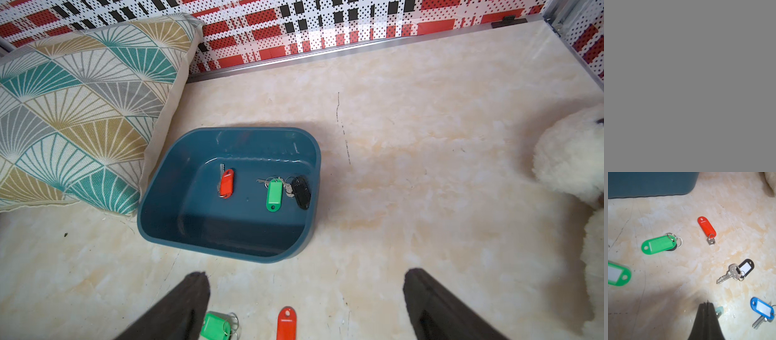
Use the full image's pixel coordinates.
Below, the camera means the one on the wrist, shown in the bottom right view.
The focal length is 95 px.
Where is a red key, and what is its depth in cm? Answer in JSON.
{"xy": [707, 226], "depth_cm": 18.5}
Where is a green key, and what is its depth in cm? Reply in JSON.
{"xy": [659, 244], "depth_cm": 14.0}
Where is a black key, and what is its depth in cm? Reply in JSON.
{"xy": [745, 267], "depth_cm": 18.8}
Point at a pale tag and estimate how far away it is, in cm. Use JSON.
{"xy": [720, 310], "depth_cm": 14.6}
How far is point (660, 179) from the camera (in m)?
0.14
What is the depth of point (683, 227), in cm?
17.0
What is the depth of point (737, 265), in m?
0.18
